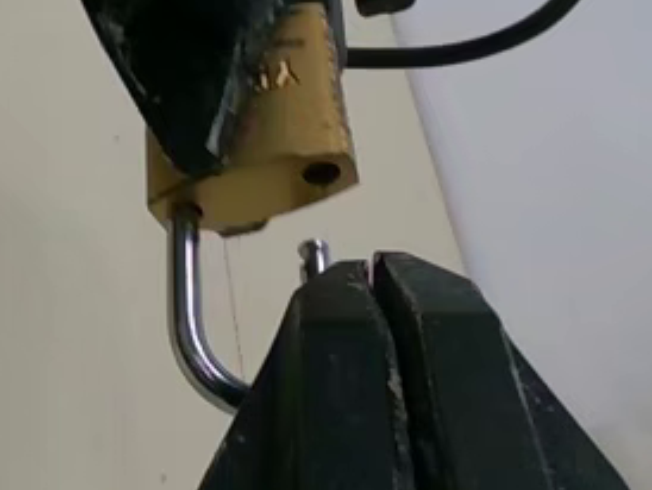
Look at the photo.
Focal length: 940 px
**From where the camera is, is the spot at x=455, y=115 the more distant one compared to the shackle at pixel x=189, y=315?
(A) No
(B) Yes**
(B) Yes

**Depth reading at the spot at x=534, y=400?
(A) 0.6 inches
(B) 1.3 inches
(C) 2.9 inches
(D) 6.5 inches**
(C) 2.9 inches

**Please report the distance between the lens and the spot at x=222, y=108.
(A) 0.5 inches
(B) 1.0 inches
(C) 4.0 inches
(D) 2.0 inches**
(C) 4.0 inches

**Of the spot at x=479, y=139 and the spot at x=331, y=115, which has the smaller depth?
(A) the spot at x=479, y=139
(B) the spot at x=331, y=115**
(B) the spot at x=331, y=115

**What's the depth to the spot at x=260, y=139?
(A) 4.1 inches
(B) 2.2 inches**
(A) 4.1 inches

**The shackle at pixel x=189, y=315 from the spot at x=479, y=139, distance?
(A) 57.3 inches
(B) 124.1 inches
(C) 26.4 inches**
(C) 26.4 inches

**How far does the spot at x=548, y=17 lie from the point of view of this shot?
(A) 17.7 inches
(B) 8.9 inches**
(B) 8.9 inches

**The spot at x=260, y=139 to the spot at x=222, y=108, how far?**
0.2 inches

